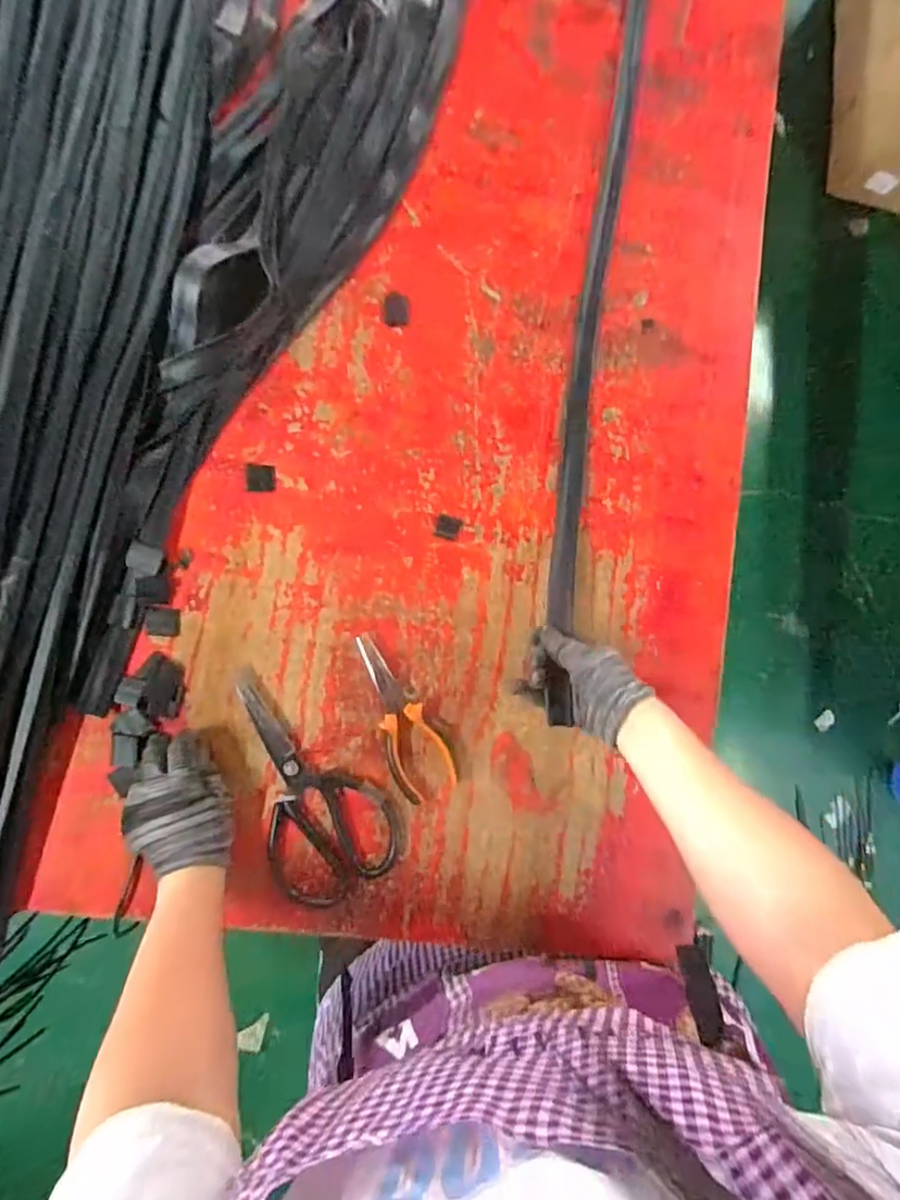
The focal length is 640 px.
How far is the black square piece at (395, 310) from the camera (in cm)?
64.8
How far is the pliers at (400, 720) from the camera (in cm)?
60.3
